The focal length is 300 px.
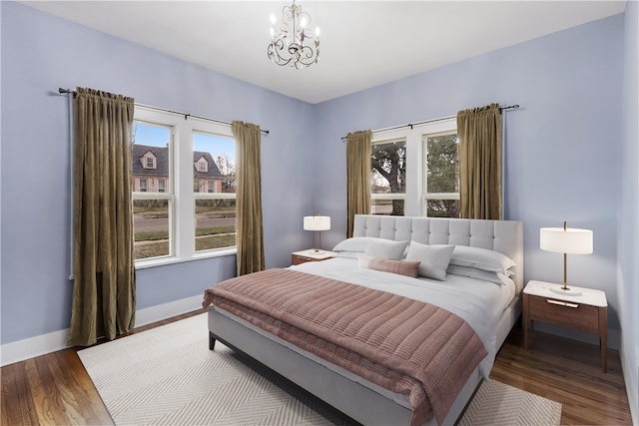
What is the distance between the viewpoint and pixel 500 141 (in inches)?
127

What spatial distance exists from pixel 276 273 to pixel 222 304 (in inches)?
22.0

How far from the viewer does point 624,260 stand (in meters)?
2.29

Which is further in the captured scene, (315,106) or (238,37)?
(315,106)

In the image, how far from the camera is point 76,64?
2.83 m

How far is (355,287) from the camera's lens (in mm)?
2428

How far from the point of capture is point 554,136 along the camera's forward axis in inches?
117

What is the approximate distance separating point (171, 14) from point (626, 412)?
14.9ft

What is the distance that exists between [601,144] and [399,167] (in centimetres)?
207

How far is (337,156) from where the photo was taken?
4820 mm

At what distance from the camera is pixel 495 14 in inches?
105

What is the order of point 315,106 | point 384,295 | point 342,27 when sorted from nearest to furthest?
point 384,295 < point 342,27 < point 315,106

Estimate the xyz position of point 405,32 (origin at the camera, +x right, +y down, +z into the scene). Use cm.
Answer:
(84, -176, 294)

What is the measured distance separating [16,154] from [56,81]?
0.74 meters

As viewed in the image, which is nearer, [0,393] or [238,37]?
[0,393]

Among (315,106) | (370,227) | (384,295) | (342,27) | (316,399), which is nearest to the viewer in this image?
(316,399)

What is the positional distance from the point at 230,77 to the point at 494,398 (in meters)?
4.37

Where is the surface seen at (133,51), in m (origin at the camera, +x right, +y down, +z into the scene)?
(-1.96, -1.70, 3.19)

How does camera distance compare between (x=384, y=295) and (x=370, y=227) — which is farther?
(x=370, y=227)

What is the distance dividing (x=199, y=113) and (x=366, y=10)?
228 centimetres

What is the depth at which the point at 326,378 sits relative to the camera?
70.1 inches

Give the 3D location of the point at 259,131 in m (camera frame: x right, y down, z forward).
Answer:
(-0.86, -1.17, 4.31)

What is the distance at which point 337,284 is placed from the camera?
2500 millimetres
